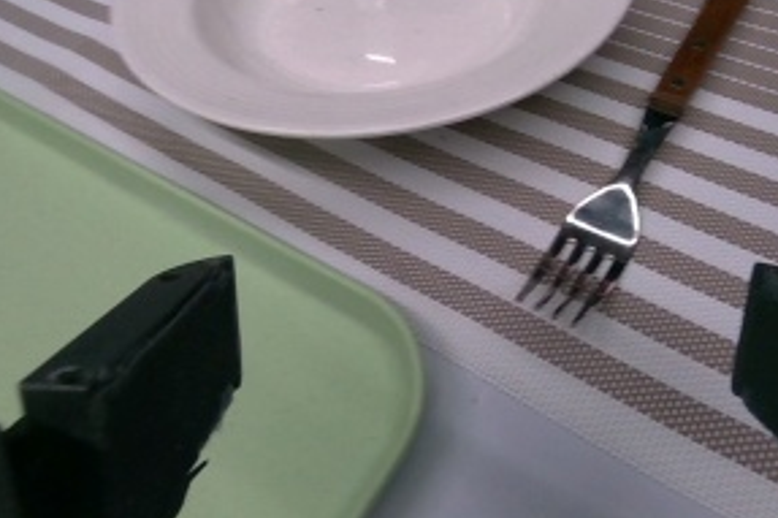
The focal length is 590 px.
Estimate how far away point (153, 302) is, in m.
0.075
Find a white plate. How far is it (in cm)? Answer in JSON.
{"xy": [310, 25], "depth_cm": 26.3}
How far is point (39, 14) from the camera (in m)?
0.299
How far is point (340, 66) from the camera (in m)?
0.245
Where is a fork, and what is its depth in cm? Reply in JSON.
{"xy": [597, 234], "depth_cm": 19.6}
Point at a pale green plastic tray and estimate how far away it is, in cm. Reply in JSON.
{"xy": [14, 229], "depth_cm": 21.3}
